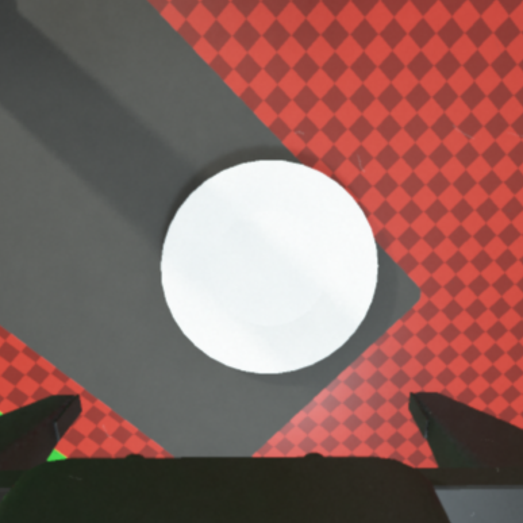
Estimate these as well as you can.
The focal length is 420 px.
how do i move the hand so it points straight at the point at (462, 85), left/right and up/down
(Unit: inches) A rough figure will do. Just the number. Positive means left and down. (-6, -5)
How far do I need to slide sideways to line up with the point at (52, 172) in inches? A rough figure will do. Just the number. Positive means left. 6
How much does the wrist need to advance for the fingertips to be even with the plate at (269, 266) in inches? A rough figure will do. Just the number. 9
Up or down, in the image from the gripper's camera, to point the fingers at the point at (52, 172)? up
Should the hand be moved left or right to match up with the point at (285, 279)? right
